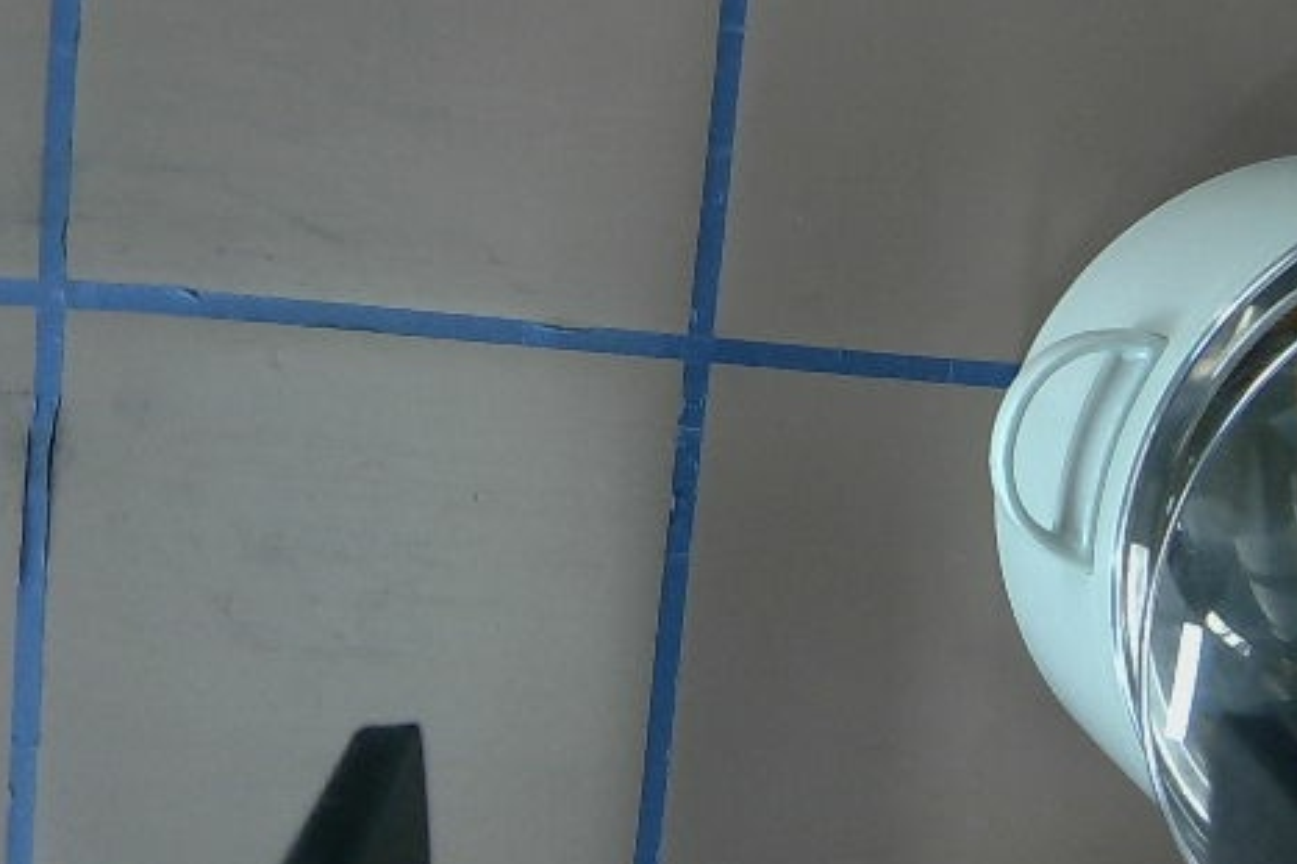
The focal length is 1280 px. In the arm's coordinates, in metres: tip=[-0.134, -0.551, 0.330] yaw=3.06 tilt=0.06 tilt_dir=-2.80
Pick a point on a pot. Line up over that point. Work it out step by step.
Pot: pixel (1065, 565)
Where the gripper would land: (694, 367)
Offset right in the picture ≈ 0.107 m
Offset up in the picture ≈ -0.046 m
Picture right, in the arm's axes = (cos(yaw), sin(yaw)) = (cos(3.06), sin(3.06)) = (-0.997, 0.082)
Picture up, in the arm's axes = (-sin(yaw), cos(yaw)) = (-0.082, -0.997)
Move = offset right × picture right + offset up × picture up = 0.107 × (-0.997, 0.082) + (-0.046) × (-0.082, -0.997) = (-0.103, 0.055) m
Goal = tip + move = (-0.134, -0.551) + (-0.103, 0.055) = (-0.237, -0.496) m
Distance to move = √((-0.103)² + 0.055²) = 0.117 m
Already lined up (within 0.02 m)? 0.117 ≥ 0.02, so no
